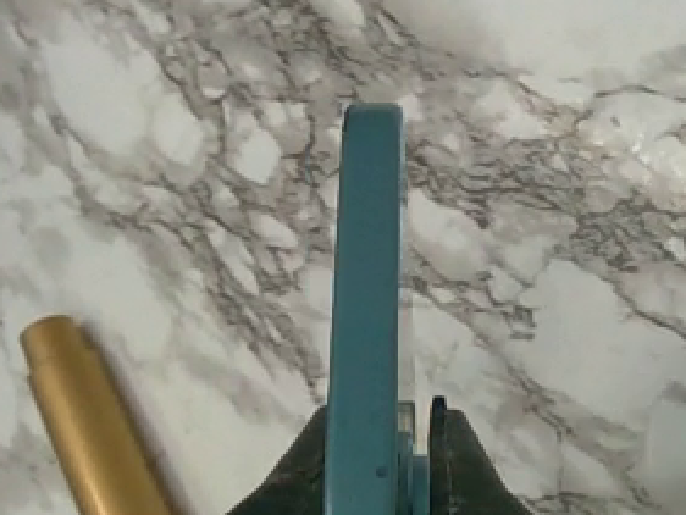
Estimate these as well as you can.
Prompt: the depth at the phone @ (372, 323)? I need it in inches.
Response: 4.2 inches

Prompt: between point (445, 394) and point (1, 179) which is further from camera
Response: point (1, 179)

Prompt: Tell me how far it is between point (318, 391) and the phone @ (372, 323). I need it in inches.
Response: 10.5 inches

